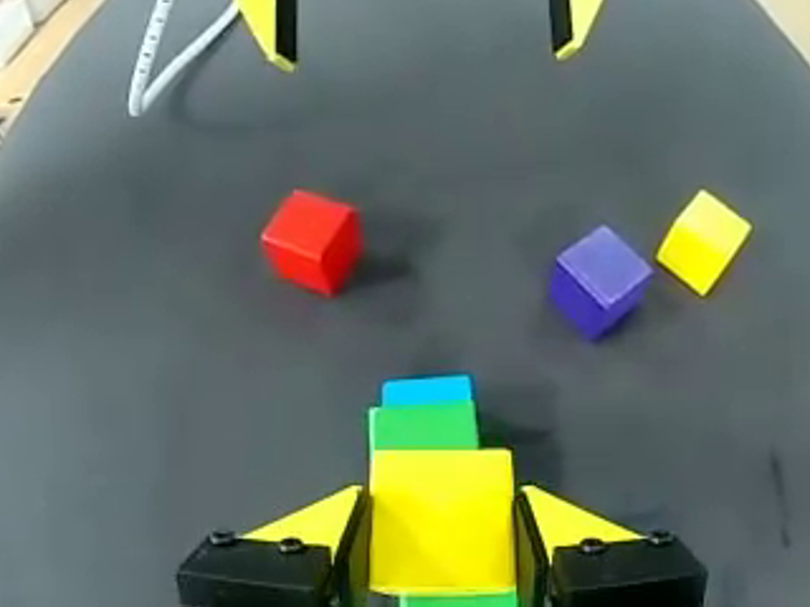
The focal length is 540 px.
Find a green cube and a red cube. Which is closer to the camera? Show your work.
Green cube: pixel (426, 426), depth: about 14.2 cm
Red cube: pixel (312, 236), depth: about 21.4 cm
Comparison: 14.2 < 21.4
Answer: green cube
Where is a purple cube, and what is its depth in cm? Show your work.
Position in the image: (601, 279)
Edge pixels: (566, 311), (628, 249)
Size in the image = sqrt((628 - 566)^2 + (311 - 249)^2) = 88 px
Actual size: about 3.7 cm
Distance = focal length * actual size / size in the image = 540 * 3.7 / 88 = 22.7 cm
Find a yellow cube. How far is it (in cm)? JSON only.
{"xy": [707, 236], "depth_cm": 22.0}
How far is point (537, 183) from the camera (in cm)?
27.1
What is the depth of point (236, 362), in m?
0.214
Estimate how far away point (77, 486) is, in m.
0.178
